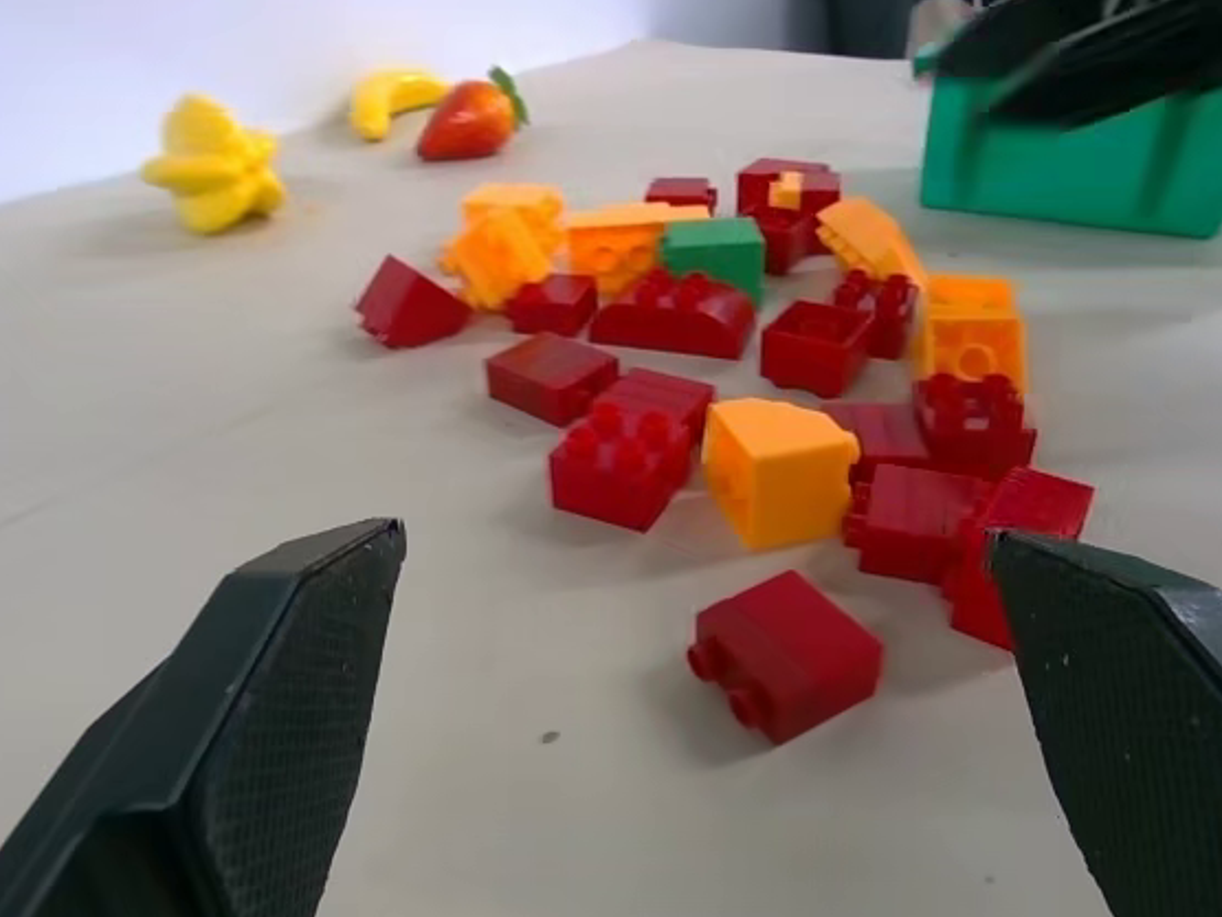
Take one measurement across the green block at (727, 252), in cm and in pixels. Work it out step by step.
Physical size ≈ 4.5 cm
Edges: (666, 228), (764, 267)
Size in the image = √((764 - 666)² + (267 - 228)²) = 105 px
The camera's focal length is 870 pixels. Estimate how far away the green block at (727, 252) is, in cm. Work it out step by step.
Depth = focal length · physical size / size in the image = 870 · 4.5 / 105 = 37.3 cm
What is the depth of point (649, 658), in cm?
19.3
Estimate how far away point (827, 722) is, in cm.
17.5
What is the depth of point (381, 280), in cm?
35.0
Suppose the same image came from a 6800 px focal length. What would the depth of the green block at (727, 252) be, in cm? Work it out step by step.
Depth = focal length · physical size / size in the image = 6800 · 4.5 / 105 = 291.4 cm
